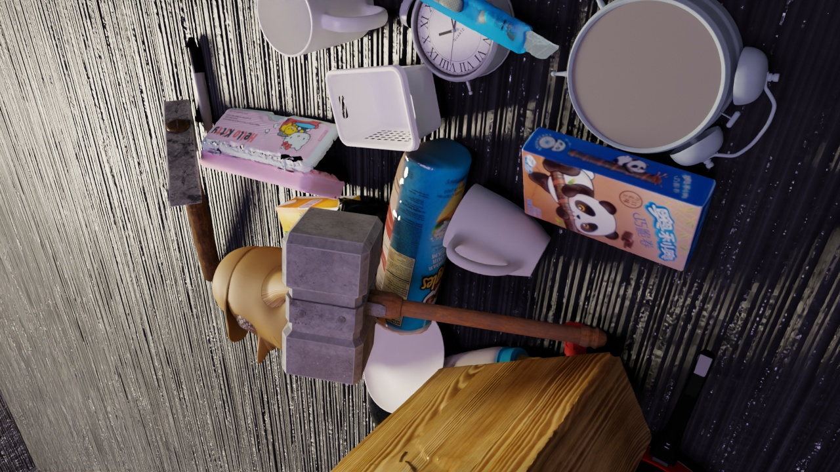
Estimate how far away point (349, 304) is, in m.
0.563
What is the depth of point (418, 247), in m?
0.623
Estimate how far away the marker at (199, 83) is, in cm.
81.7
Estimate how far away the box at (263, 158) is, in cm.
74.7
